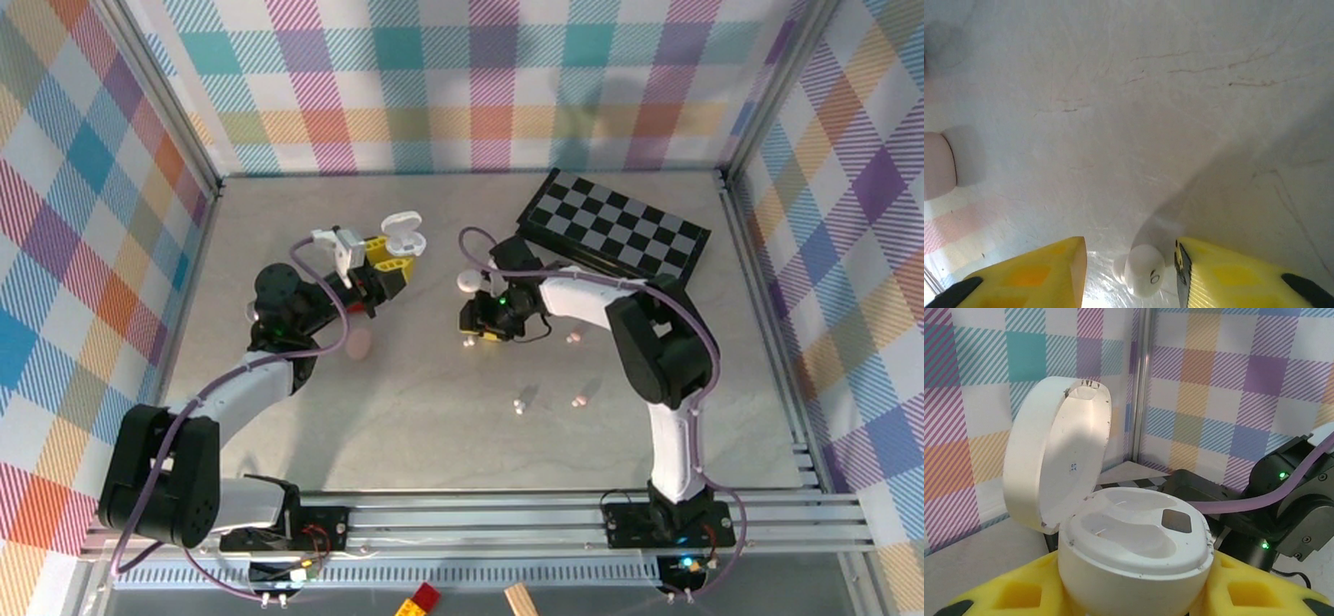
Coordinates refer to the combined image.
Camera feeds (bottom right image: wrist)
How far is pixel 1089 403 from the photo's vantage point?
0.323ft

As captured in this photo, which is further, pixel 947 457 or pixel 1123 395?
pixel 1123 395

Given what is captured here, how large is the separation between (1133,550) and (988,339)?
1.735ft

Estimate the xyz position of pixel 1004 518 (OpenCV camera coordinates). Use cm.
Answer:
(-25.6, 11.6, 60.5)

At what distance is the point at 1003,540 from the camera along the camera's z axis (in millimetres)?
515

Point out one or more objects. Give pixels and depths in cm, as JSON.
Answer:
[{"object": "white charging case", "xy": [1134, 569], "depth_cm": 5.9}]

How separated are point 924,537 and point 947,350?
11.79 inches

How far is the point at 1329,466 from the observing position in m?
0.212

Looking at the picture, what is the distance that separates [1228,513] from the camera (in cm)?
23.9

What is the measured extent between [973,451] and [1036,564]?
0.504 m

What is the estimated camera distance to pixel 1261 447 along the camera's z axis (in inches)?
29.54

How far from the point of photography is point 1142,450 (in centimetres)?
95.8

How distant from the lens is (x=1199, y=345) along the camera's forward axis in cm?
76.7

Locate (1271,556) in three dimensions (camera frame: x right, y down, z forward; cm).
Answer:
(12.4, 8.2, 25.3)

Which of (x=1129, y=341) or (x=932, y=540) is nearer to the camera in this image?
(x=932, y=540)

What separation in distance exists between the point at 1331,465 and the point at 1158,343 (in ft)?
2.321

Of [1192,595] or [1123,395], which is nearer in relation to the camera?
[1192,595]

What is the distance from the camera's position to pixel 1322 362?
63.0 centimetres
